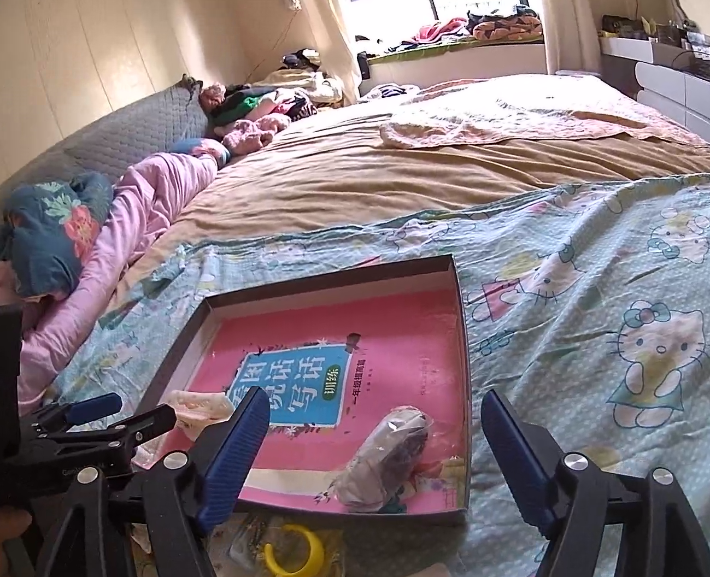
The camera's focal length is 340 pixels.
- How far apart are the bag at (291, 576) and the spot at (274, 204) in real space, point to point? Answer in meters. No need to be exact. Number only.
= 0.69
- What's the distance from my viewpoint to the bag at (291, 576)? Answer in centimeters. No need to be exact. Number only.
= 13
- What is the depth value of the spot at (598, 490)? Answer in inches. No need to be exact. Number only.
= 2
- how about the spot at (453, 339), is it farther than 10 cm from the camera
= Yes.
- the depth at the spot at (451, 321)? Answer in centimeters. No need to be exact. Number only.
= 29
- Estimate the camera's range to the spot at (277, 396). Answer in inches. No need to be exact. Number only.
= 11
